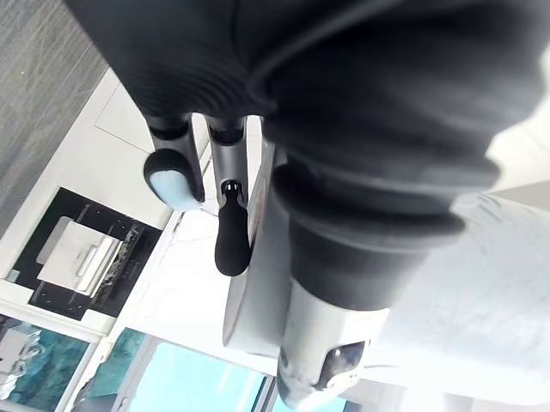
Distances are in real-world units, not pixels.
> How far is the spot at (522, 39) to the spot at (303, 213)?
51mm.
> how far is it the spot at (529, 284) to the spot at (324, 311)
84mm.
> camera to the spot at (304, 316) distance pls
82mm.
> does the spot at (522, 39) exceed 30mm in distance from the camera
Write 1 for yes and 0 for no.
1
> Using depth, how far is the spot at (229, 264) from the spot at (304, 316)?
49mm.
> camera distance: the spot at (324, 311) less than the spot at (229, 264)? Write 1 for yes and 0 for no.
1
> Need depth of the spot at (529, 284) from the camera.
97mm.
